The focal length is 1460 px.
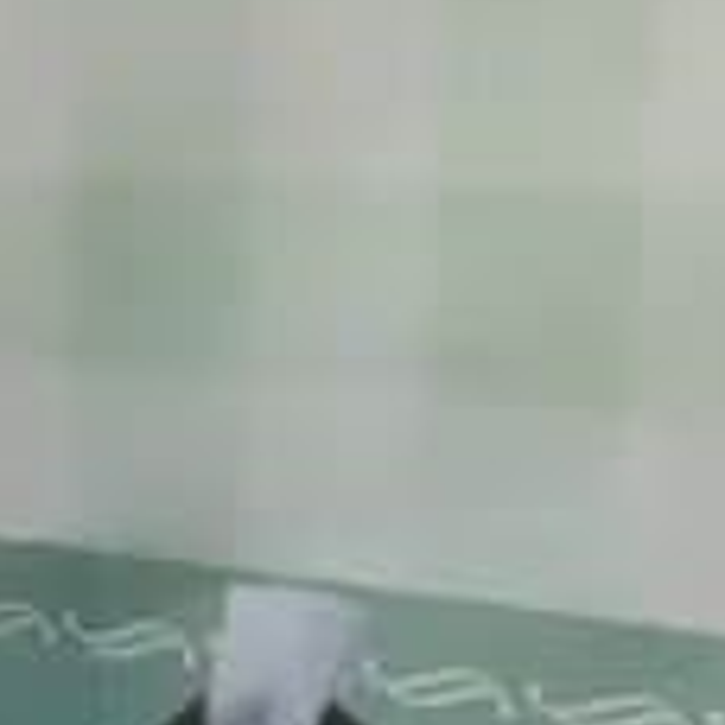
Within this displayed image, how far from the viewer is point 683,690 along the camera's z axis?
0.944ft

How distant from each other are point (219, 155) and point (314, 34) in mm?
31

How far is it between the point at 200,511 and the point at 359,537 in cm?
3.6

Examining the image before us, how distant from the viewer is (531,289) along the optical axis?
0.286 m

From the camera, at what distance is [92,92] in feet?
1.001

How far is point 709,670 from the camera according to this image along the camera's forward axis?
0.937ft

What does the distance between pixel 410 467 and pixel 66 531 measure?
0.082 metres

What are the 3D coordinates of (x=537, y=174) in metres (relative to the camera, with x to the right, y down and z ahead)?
(0.033, -0.035, 0.281)

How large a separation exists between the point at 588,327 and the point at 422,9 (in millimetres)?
68

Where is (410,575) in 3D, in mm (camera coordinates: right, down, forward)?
(10, 44, 301)

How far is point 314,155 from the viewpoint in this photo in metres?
0.294

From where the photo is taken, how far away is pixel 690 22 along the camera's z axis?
0.269 m

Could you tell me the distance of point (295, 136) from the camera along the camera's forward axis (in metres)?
0.294

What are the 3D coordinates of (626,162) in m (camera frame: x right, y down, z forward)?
(0.048, -0.037, 0.276)

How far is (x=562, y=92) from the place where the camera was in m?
0.277

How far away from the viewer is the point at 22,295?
12.53 inches

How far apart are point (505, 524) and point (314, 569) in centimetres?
4.2

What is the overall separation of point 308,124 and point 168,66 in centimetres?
3.2
